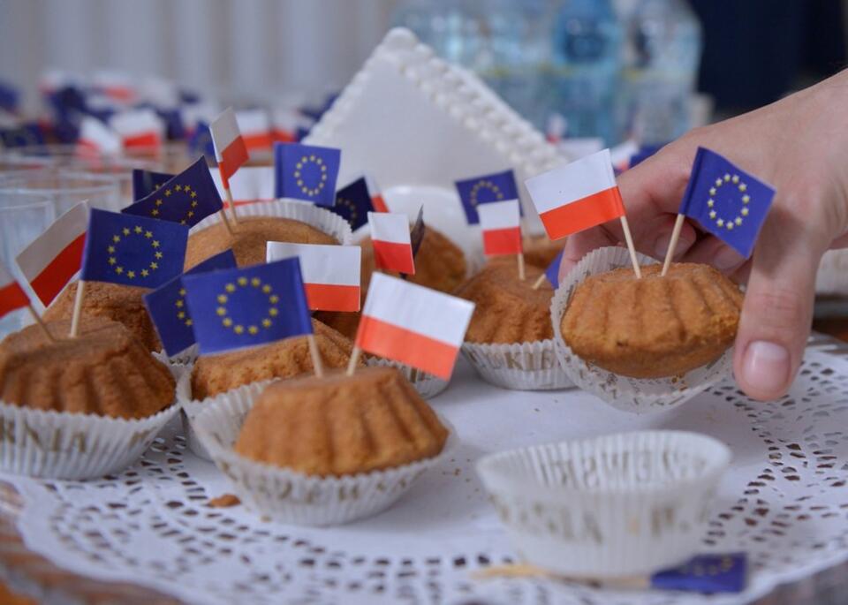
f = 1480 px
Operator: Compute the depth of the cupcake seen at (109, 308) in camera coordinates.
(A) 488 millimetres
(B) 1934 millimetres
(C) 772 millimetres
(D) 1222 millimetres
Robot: (A)
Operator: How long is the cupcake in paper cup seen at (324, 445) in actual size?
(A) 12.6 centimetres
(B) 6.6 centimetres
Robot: (B)
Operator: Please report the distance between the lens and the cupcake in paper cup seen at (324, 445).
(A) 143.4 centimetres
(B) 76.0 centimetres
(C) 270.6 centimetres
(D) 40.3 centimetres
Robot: (D)
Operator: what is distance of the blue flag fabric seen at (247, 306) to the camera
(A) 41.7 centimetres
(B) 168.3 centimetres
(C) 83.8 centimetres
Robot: (A)
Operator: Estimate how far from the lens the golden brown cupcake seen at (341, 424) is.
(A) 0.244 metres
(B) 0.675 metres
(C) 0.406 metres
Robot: (C)
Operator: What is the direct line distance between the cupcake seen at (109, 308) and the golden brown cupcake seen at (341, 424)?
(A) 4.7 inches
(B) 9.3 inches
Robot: (A)
